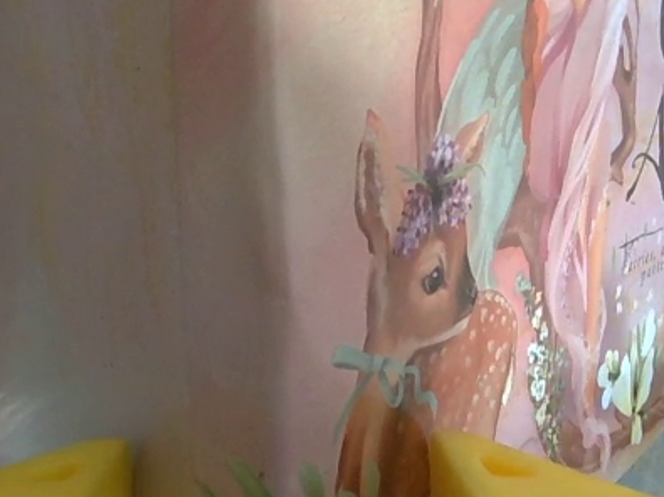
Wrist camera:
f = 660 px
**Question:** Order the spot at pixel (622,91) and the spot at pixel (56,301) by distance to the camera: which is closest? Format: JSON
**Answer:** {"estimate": "spot at pixel (56,301)"}

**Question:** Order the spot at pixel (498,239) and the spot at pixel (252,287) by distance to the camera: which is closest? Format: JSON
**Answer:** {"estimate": "spot at pixel (252,287)"}

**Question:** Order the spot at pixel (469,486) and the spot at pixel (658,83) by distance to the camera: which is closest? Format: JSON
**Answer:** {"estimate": "spot at pixel (469,486)"}

